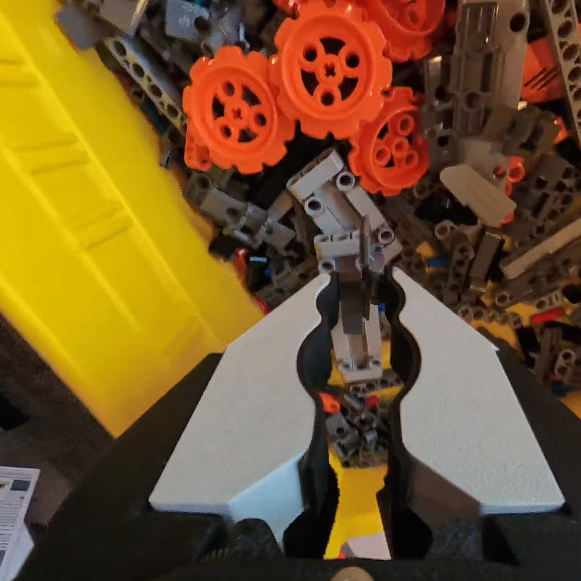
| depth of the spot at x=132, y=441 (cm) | 8.0 |
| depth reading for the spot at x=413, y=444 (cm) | 6.8 |
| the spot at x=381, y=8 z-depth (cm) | 13.0 |
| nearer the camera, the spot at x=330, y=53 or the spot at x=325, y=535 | spot at x=330, y=53 |
